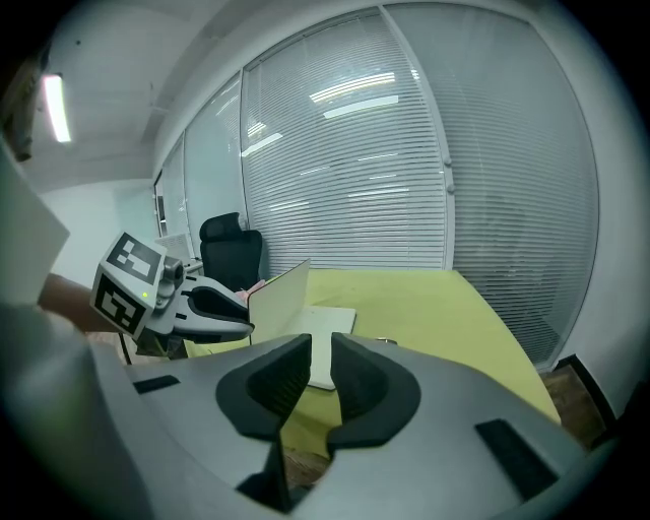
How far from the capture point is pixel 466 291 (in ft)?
1.141

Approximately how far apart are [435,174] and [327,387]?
0.730 m

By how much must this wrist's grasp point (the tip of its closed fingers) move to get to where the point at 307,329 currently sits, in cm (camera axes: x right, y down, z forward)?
(-3.2, 10.1, 19.9)

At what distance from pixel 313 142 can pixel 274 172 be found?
0.269 metres

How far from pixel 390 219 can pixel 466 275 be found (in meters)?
0.414

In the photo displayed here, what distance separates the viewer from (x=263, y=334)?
0.230 meters

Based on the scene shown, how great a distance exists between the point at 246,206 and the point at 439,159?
105.8cm

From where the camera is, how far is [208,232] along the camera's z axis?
859 millimetres

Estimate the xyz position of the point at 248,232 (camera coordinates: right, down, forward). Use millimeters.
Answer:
(-477, -153, 883)

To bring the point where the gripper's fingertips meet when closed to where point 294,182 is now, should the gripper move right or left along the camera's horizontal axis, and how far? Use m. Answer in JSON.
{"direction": "left", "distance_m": 0.155}

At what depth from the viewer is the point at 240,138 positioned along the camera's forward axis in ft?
2.629

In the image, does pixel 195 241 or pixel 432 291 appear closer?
pixel 432 291

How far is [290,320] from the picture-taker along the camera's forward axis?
330 mm

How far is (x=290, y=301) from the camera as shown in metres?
0.317

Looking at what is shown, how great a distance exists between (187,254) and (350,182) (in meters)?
1.288

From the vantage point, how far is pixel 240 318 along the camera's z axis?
20.0 centimetres

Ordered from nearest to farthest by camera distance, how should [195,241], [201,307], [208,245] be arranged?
[201,307], [208,245], [195,241]

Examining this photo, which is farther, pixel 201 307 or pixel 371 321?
pixel 371 321

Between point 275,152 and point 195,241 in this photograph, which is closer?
point 275,152

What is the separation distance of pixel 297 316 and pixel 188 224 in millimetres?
1817

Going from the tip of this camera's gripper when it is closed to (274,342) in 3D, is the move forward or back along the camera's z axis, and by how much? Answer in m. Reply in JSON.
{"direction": "back", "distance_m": 0.021}

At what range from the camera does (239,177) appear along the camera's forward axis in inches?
34.22

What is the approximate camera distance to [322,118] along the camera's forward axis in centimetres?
59.1

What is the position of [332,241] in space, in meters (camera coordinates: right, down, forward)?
(0.034, -0.075, 0.726)

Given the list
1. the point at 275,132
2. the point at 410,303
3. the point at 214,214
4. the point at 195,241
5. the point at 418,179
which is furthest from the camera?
the point at 195,241

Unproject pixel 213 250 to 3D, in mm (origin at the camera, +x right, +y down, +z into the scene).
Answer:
(-749, -44, 896)

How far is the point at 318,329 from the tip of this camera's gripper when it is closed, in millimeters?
219
